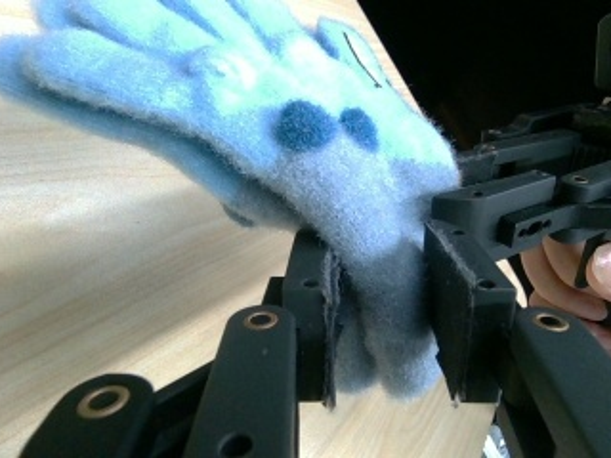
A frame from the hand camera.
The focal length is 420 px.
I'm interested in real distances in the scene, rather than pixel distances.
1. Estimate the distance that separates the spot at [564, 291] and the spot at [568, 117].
7.7cm
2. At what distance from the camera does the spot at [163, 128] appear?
8.6cm
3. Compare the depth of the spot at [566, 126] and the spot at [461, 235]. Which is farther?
the spot at [566, 126]
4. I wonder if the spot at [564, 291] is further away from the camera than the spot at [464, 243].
yes
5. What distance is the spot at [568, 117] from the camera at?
17.3cm
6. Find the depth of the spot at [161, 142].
8.8cm
